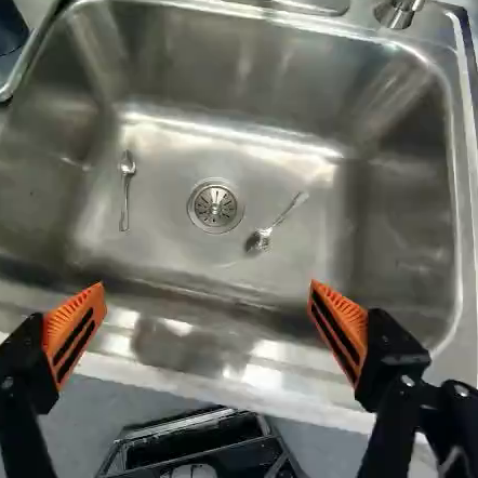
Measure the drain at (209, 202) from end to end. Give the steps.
Real size ≈ 10.9 cm
Edge pixels: (198, 185), (228, 230)
Apparent size = √((228 − 198)² + (230 − 185)²) = 54 px
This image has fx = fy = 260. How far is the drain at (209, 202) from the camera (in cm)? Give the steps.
Distance from the camera = focal length × real size ÷ apparent size = 260 × 10.9 ÷ 54 = 52.5 cm
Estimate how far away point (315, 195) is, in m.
0.511
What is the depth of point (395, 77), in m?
0.377
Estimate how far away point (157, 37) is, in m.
0.406
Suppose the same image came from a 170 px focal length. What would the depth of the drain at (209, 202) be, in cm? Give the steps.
Distance from the camera = focal length × real size ÷ apparent size = 170 × 10.9 ÷ 54 = 34.3 cm
